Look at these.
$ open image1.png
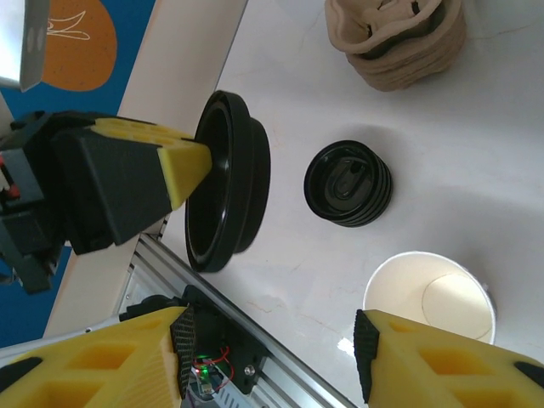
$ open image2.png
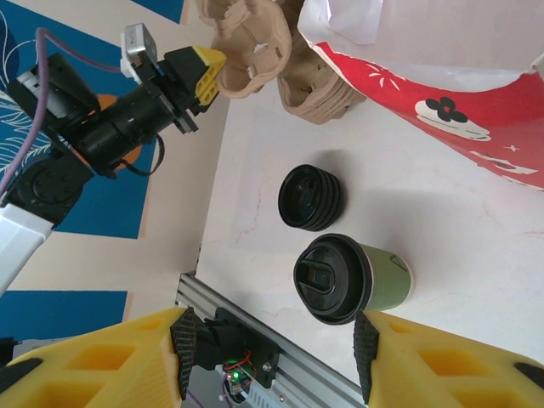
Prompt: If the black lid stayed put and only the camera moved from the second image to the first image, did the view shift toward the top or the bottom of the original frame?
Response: the bottom

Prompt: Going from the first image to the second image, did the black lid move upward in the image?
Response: no

